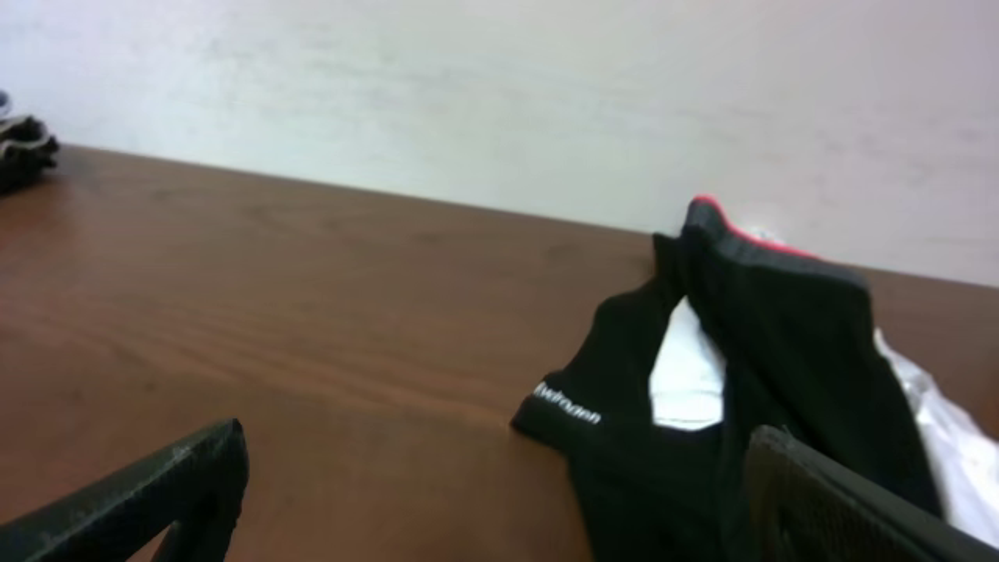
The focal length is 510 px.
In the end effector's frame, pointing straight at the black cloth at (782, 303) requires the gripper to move down.
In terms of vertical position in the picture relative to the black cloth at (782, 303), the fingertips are further down.
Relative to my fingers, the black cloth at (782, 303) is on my right.
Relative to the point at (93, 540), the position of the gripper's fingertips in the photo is higher.
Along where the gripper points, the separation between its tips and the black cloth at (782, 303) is 29.4cm.
